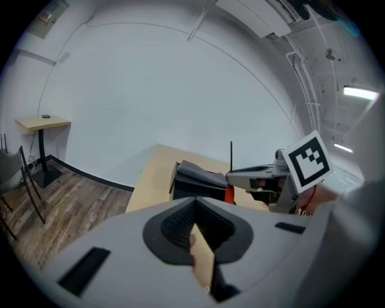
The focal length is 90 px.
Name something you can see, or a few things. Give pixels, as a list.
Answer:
- screwdriver (232, 158)

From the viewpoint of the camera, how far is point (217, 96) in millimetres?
923

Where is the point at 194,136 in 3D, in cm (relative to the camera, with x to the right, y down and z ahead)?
(2.0, -20.4, 101.1)

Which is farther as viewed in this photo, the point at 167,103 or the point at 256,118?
the point at 256,118

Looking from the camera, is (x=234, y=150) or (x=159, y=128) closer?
(x=159, y=128)

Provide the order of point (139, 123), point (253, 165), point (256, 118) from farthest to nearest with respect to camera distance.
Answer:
point (253, 165)
point (256, 118)
point (139, 123)

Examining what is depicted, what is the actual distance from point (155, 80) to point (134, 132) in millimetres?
576

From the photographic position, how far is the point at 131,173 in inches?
38.28

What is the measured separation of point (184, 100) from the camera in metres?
0.858

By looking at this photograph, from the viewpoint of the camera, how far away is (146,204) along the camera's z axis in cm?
23.9

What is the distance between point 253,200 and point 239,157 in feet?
2.988

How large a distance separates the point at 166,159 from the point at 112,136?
736 mm

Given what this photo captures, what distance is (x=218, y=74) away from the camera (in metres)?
0.831

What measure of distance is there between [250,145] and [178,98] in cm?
119.8

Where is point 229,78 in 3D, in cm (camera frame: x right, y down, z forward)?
(44.7, -93.4, 86.8)

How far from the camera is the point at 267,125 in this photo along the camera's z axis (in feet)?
4.069

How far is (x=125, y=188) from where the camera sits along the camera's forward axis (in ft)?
3.275

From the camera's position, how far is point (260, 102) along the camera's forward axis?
1.075 m
